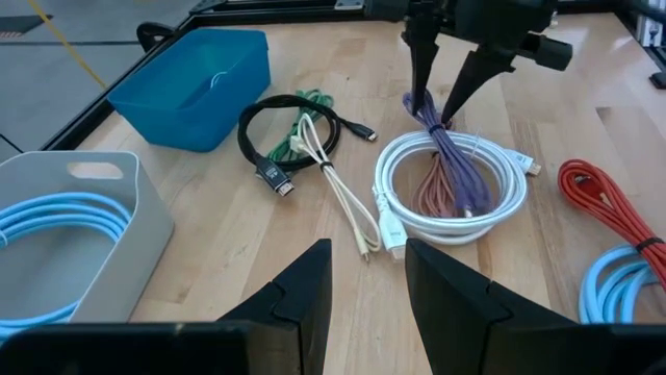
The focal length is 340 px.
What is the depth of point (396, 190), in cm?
32.5
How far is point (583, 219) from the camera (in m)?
0.281
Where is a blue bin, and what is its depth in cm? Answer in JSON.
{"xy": [181, 113], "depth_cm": 34.7}
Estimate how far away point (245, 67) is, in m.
0.406
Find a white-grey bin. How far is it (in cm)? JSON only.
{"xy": [63, 265], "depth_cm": 30.6}
